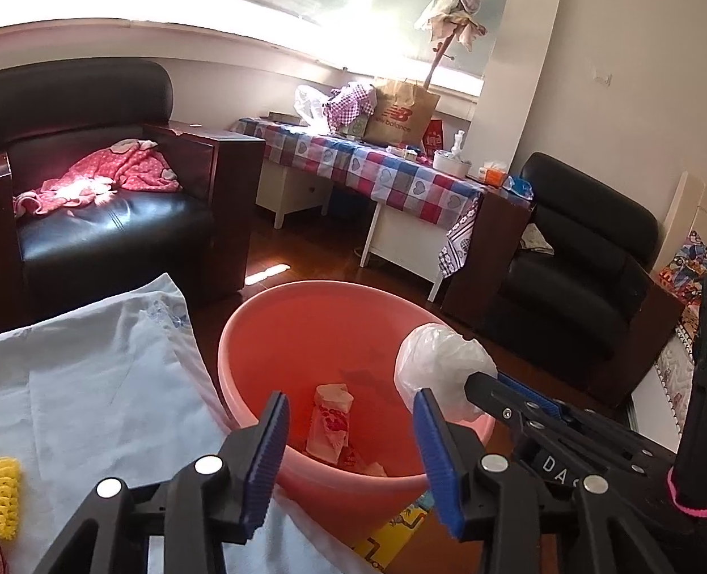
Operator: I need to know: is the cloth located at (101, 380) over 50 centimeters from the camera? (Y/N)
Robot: N
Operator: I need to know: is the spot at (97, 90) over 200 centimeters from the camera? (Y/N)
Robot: N
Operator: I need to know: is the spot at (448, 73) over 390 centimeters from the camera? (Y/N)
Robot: N
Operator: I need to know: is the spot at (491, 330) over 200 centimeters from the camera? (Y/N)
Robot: N
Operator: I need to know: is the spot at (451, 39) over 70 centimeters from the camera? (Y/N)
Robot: Y
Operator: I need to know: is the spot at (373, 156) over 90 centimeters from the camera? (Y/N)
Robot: Y
